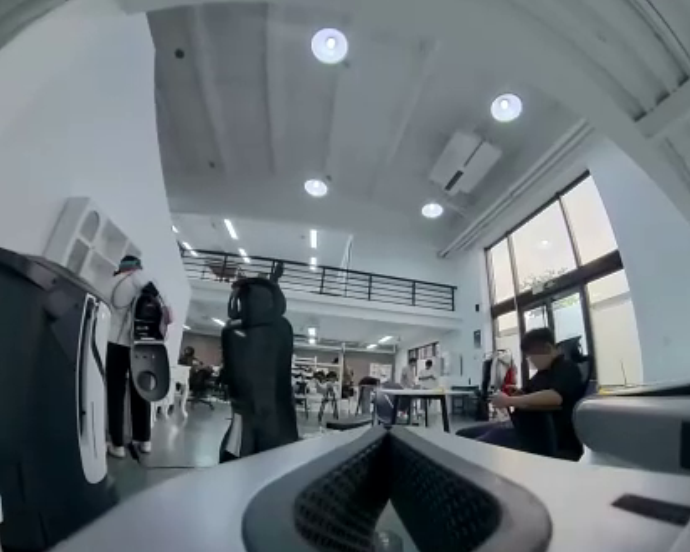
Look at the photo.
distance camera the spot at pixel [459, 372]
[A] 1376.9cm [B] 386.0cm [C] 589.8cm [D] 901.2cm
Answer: C
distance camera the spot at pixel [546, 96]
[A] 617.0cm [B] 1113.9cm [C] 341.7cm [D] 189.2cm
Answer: C
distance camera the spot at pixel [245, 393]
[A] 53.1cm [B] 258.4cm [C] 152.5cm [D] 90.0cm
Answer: D
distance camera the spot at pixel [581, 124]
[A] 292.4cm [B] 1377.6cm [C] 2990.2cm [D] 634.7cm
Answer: A
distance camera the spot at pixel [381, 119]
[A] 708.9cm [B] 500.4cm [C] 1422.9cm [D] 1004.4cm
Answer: B
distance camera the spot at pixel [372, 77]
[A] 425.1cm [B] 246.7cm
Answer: A
